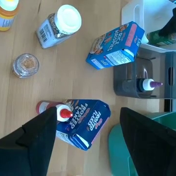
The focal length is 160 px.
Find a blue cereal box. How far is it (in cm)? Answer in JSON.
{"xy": [83, 122], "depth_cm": 24.6}
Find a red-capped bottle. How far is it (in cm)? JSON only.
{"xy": [64, 113], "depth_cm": 25.3}
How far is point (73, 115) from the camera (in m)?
0.279
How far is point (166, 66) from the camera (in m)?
0.501
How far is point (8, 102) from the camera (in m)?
0.303
